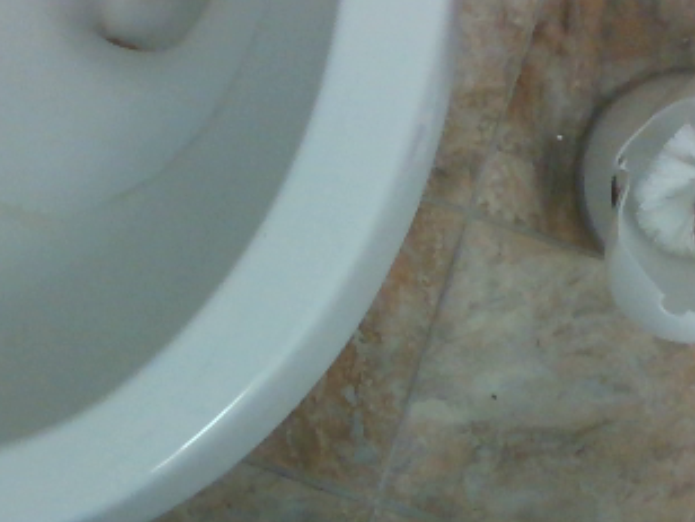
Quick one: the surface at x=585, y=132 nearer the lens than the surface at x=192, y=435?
no
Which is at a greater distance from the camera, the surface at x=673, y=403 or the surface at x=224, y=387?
surface at x=673, y=403
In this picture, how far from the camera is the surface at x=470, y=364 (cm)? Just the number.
86.3
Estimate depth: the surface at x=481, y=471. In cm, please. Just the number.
85.5
